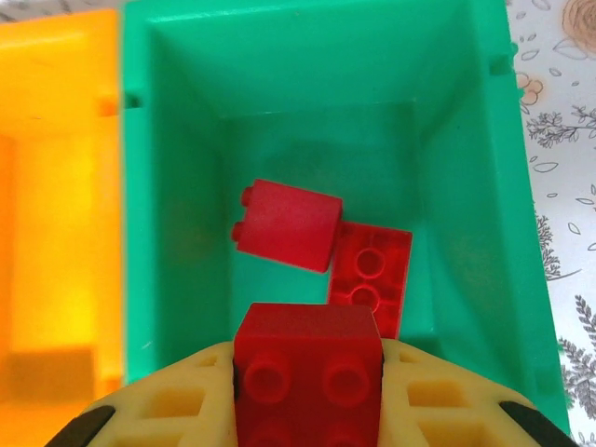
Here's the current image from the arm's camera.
Relative to the camera, the spot at (250, 106) sits at a depth of 18.0 cm.
Between the spot at (395, 241) and the spot at (154, 383), the one that lies farther from the camera is the spot at (395, 241).
The spot at (215, 248) appears at a camera distance of 16.6 cm.
The distance between the lens and the spot at (47, 228) is 19.5 cm.
The vector from the spot at (207, 216) to the spot at (505, 40) has a length of 12.5 cm.
From where the picture was taken, the spot at (505, 40) is about 10.9 cm away.
